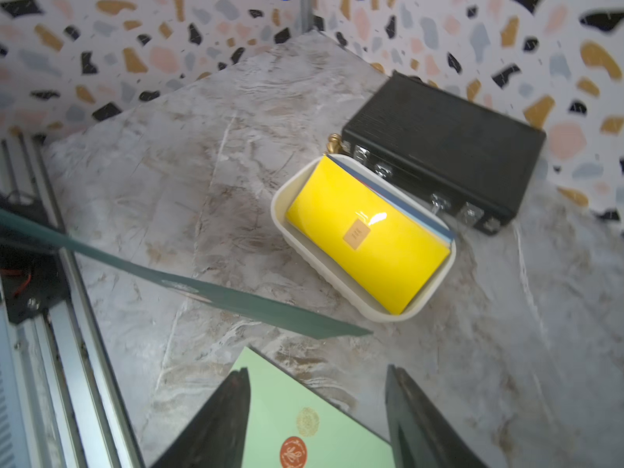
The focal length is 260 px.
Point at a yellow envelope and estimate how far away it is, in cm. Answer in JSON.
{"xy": [390, 254], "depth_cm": 35.7}
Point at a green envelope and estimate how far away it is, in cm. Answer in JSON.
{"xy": [298, 428], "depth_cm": 30.3}
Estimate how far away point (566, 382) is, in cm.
32.8
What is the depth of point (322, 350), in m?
0.34
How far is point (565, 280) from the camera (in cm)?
39.0
